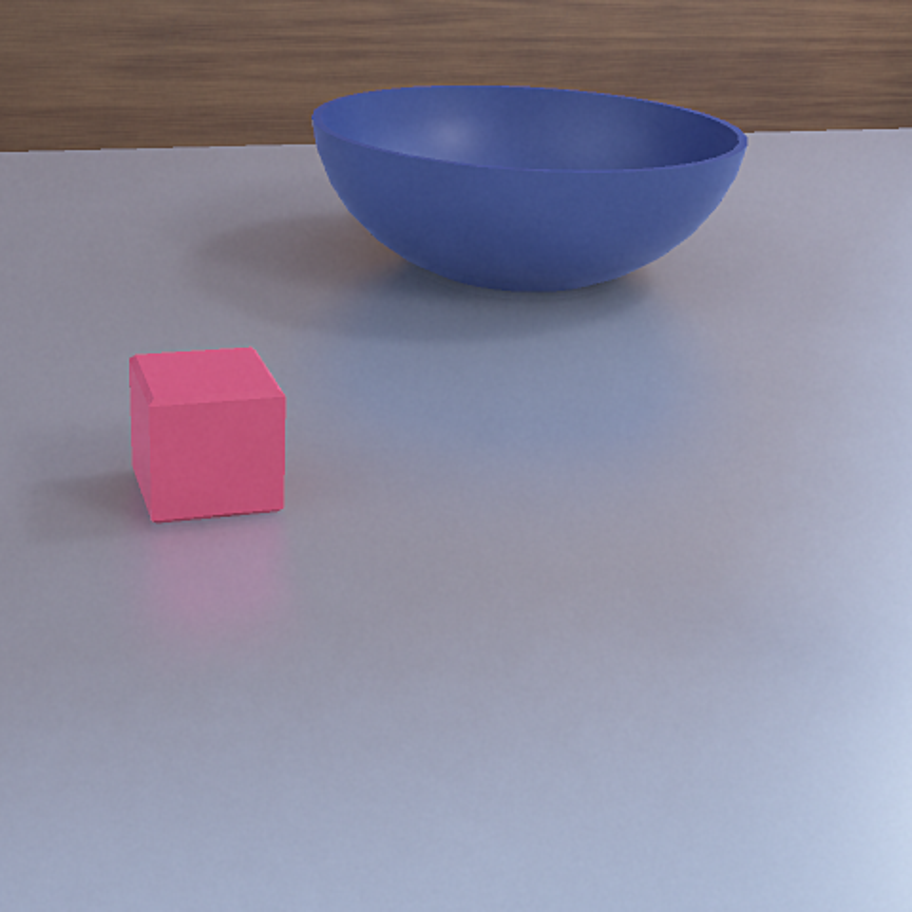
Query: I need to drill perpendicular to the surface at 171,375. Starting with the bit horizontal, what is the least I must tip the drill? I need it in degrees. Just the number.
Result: 90
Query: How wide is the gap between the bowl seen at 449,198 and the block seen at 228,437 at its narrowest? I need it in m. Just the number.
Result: 0.12
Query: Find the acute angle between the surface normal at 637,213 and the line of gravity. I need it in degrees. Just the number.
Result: 68
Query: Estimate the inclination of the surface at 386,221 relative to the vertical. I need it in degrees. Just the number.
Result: 35
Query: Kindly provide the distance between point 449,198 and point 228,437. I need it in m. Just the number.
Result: 0.16
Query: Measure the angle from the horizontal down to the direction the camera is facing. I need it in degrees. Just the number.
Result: 24
